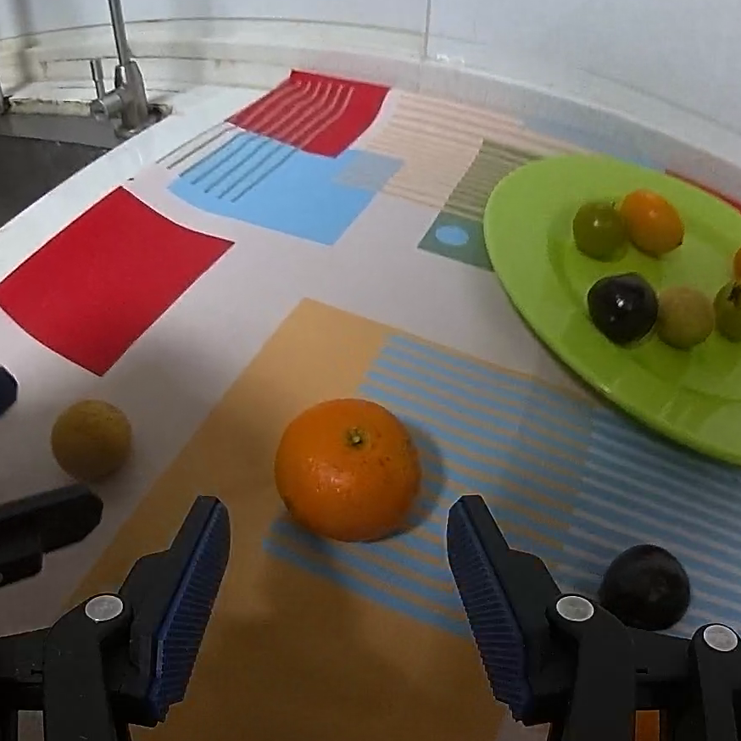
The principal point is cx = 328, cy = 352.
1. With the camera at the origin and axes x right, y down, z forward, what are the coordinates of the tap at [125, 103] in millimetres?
[-172, -214, 360]
